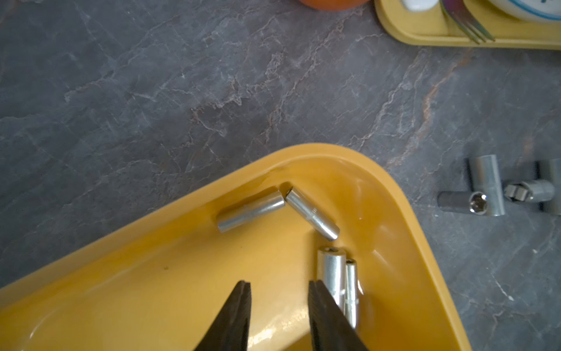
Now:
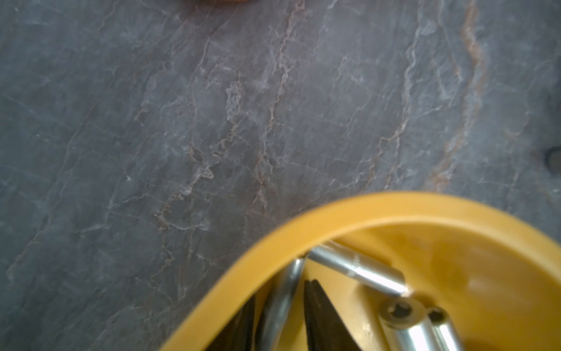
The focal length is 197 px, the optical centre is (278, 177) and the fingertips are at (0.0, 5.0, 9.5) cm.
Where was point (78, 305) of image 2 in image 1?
[111, 142]
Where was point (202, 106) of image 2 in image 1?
[252, 56]
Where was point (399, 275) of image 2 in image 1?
[337, 229]
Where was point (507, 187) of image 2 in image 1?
[412, 201]
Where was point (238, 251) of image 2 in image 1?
[238, 159]
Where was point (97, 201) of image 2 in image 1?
[154, 79]
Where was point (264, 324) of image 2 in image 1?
[238, 208]
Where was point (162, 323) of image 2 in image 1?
[167, 181]
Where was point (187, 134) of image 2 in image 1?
[235, 69]
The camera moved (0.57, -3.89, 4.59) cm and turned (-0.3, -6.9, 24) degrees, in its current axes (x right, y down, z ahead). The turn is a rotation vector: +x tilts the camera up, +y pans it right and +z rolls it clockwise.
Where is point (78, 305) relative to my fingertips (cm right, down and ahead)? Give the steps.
Same point in image 1: (111, 142)
Lens distortion: small, but non-square pixels can throw off triangulation
Depth ≈ 9.9 cm
Right of the camera ≈ -10.2 cm
Down from the camera ≈ 6.1 cm
Offset = (right, down, depth) − fingertips = (-10.2, 6.1, 9.9) − (0.0, 5.0, 9.5) = (-10.2, 1.1, 0.4) cm
Would the fingertips close on that exact spot? no
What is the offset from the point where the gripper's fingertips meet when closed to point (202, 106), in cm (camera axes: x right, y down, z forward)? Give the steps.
Same point in image 1: (252, 56)
Lens distortion: small, but non-square pixels can throw off triangulation
Depth ≈ 10.6 cm
Right of the camera ≈ -4.1 cm
Down from the camera ≈ -3.6 cm
Offset = (right, down, depth) − fingertips = (-4.1, -3.6, 10.6) − (0.0, 5.0, 9.5) = (-4.1, -8.6, 1.1) cm
Would the fingertips close on that exact spot? no
